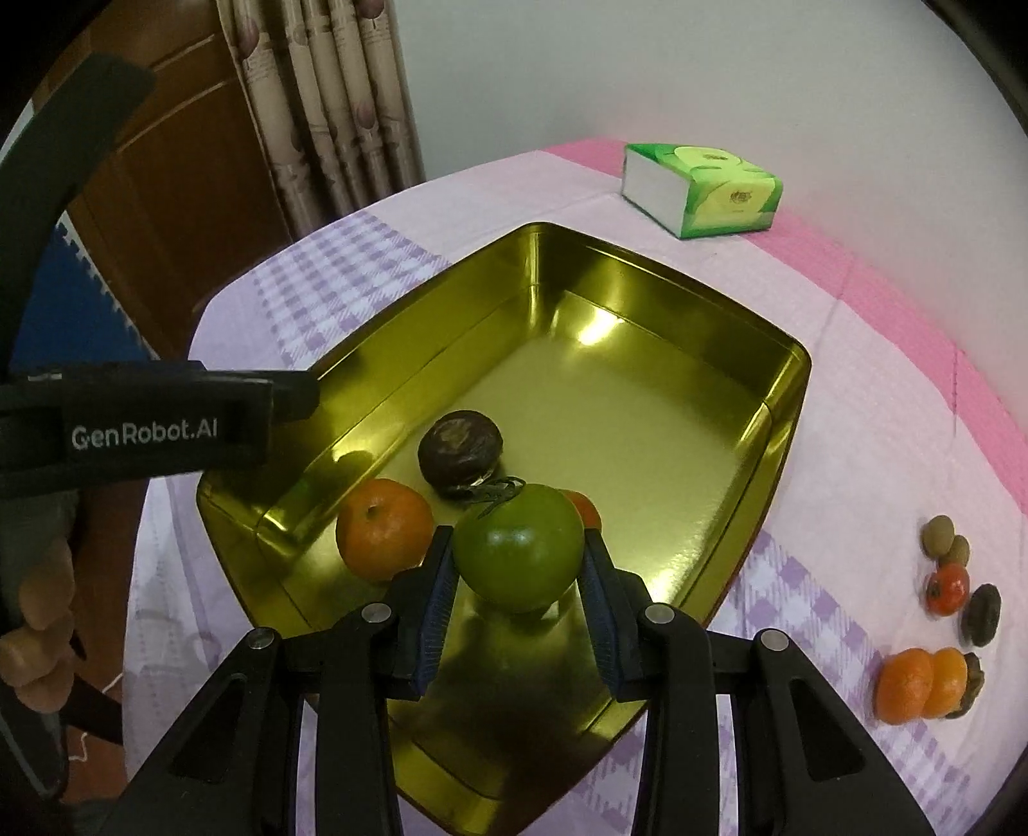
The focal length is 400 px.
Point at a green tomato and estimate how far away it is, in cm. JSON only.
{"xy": [519, 554], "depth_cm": 9.6}
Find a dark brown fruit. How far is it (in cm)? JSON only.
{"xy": [460, 453], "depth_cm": 15.9}
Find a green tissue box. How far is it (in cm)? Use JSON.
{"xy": [703, 188], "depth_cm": 24.5}
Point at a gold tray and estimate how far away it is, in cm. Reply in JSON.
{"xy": [685, 311], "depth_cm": 19.0}
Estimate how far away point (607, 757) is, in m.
0.109
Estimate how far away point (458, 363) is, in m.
0.214
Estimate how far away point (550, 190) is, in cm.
34.5
